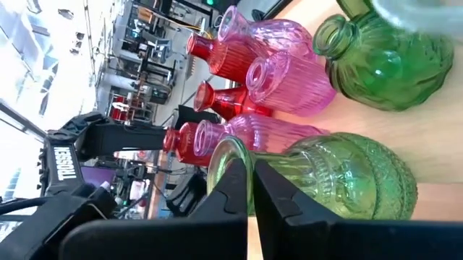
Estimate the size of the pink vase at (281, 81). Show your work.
True size ≈ 9.2 cm
Endpoints: (248, 71), (333, 97)
Size in pixels = √((333 − 248)² + (97 − 71)²) = 89 px
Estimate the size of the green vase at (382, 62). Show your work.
True size ≈ 9.0 cm
Endpoints: (314, 38), (442, 84)
Size in pixels = √((442 − 314)² + (84 − 38)²) = 136 px
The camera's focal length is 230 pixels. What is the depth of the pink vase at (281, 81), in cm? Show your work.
Distance = focal length × true size / size in pixels = 230 × 9.2 / 89 = 23.8 cm
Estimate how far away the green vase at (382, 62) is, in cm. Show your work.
Distance = focal length × true size / size in pixels = 230 × 9.0 / 136 = 15.2 cm
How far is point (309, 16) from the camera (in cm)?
50.6
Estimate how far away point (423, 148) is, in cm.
15.6
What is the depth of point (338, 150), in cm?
13.6
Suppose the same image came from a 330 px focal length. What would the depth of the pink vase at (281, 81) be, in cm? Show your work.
Distance = focal length × true size / size in pixels = 330 × 9.2 / 89 = 34.1 cm
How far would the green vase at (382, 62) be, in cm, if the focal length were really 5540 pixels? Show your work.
Distance = focal length × true size / size in pixels = 5540 × 9.0 / 136 = 366.6 cm
